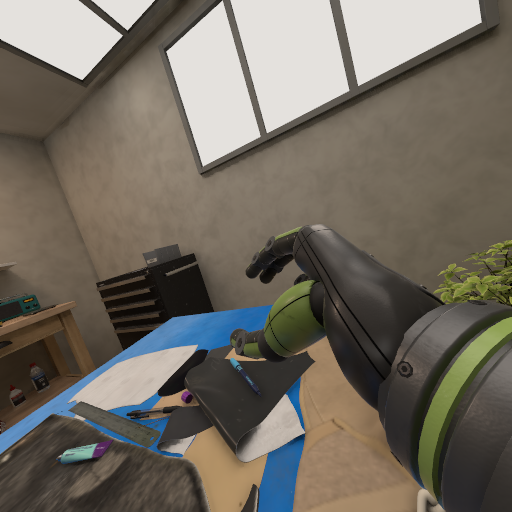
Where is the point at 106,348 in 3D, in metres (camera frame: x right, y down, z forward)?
(-1.721, 1.065, 2.300)

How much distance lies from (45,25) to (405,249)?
2613 millimetres

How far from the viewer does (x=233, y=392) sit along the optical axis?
1.225ft

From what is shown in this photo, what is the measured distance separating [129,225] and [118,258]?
442 mm

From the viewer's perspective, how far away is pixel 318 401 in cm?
30.7

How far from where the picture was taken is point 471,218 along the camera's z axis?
3.458ft

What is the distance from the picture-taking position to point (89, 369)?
5.477ft

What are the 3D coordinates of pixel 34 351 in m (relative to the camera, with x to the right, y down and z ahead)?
(-2.001, 0.863, 1.805)

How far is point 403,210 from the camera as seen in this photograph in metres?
1.153

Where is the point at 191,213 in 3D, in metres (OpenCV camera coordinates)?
(-0.547, -0.360, 1.694)

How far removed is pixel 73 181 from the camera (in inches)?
85.06

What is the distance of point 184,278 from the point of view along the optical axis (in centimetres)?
160.8

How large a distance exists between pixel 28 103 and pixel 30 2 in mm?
904

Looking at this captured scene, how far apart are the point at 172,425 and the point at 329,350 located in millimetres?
311

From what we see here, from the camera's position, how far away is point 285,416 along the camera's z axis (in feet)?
0.980

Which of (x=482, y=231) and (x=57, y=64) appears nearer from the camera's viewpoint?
(x=482, y=231)

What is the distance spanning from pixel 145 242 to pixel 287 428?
2.070 meters

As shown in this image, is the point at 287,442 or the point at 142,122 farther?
the point at 142,122

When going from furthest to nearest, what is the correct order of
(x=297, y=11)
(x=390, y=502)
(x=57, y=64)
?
1. (x=57, y=64)
2. (x=297, y=11)
3. (x=390, y=502)

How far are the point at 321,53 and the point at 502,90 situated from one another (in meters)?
0.876

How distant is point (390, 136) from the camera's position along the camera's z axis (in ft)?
3.607

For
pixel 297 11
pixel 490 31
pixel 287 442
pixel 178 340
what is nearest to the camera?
pixel 287 442

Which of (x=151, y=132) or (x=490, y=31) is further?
(x=151, y=132)
